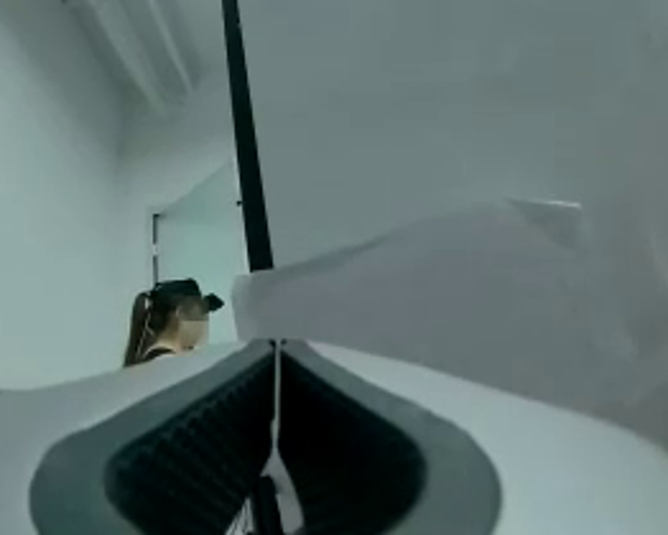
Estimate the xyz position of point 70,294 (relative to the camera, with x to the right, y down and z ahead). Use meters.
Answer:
(-1.500, 0.234, 1.975)

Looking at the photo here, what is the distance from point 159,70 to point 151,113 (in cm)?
38.2

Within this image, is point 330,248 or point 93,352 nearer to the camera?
point 330,248

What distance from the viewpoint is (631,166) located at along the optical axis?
14.45 inches

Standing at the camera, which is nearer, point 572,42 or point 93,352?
point 572,42

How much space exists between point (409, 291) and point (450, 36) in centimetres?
31.8

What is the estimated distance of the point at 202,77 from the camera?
2.85 m

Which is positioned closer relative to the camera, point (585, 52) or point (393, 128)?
point (393, 128)

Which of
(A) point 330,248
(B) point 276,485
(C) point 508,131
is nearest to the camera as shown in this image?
(B) point 276,485

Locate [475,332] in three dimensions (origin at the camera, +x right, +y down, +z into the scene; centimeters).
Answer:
(10.8, 5.2, 30.5)

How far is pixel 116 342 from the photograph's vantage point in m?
2.46

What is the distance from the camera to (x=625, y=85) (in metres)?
0.40

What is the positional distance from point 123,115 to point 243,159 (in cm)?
312.8

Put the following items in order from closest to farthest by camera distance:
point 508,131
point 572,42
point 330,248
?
point 330,248 < point 508,131 < point 572,42

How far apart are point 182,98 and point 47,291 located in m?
1.91

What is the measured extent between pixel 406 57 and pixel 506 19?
0.17 m

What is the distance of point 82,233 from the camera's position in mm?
2140

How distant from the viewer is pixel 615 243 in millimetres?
341

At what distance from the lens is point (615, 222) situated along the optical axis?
13.66 inches

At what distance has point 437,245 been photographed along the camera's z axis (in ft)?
1.03

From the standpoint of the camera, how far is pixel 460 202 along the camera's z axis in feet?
1.14

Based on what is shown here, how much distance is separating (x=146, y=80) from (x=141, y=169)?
71.0 cm

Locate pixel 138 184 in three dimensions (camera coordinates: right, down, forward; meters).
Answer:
(-1.482, -0.576, 2.654)
